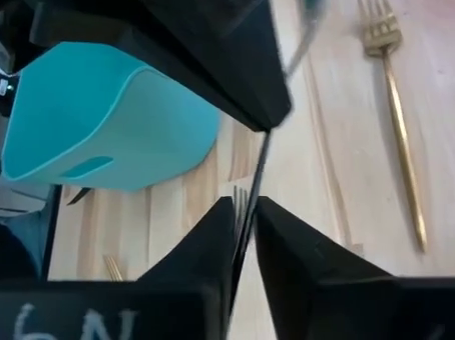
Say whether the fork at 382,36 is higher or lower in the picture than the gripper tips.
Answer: Higher.
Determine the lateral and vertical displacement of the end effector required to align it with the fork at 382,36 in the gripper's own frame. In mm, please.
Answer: Right 107 mm and up 56 mm.
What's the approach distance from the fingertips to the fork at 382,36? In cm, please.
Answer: 15.4 cm.
